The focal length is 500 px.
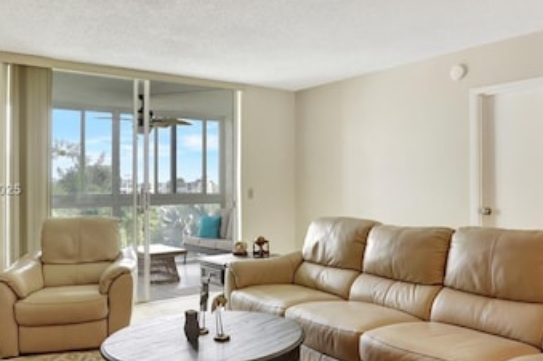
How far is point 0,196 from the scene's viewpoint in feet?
15.9

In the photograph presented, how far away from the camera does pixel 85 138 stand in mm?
5366

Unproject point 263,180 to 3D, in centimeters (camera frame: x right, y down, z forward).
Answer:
(-8, 0, 639)

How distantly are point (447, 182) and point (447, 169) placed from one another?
123 millimetres

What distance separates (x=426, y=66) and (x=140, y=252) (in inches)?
142

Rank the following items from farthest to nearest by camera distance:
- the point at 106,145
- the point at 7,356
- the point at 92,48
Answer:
the point at 106,145 → the point at 92,48 → the point at 7,356

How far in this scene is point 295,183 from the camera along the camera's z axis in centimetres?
664

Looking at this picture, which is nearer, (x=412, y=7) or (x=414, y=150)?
(x=412, y=7)

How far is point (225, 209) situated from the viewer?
6252 mm

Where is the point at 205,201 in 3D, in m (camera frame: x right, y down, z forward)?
(-0.77, 0.26, 6.19)

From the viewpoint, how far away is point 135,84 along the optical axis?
560cm

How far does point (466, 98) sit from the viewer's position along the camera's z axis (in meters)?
4.46

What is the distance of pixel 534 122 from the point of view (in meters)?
3.99

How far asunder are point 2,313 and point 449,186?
3.81 meters

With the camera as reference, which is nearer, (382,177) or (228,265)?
(228,265)

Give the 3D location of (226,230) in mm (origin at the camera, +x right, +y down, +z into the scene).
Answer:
(-520, 610, 6197)

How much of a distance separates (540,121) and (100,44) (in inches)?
148

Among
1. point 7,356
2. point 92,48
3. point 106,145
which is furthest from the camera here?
point 106,145

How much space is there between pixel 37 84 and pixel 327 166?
3.17 m

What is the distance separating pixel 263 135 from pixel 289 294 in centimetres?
311

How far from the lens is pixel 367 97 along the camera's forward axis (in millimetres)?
5556

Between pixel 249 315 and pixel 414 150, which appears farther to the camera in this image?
pixel 414 150

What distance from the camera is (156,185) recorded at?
18.9ft
